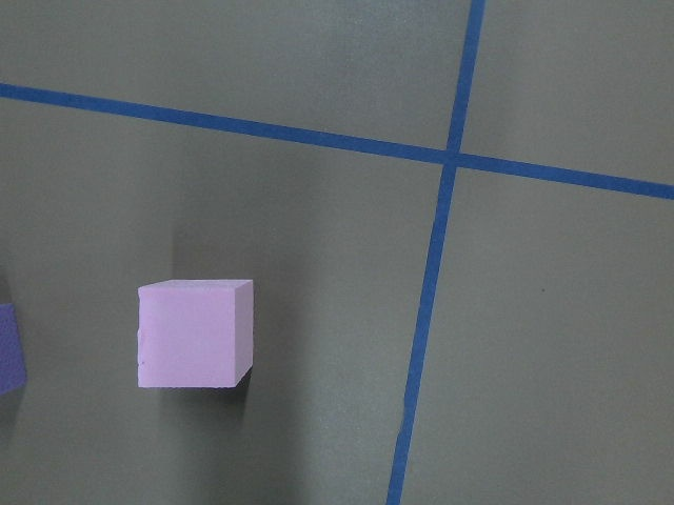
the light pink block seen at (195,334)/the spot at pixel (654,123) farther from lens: The spot at pixel (654,123).
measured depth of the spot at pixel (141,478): 37 cm.
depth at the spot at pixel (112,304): 36 cm.
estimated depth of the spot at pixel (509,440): 36 cm.
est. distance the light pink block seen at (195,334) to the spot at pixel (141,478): 16 cm.
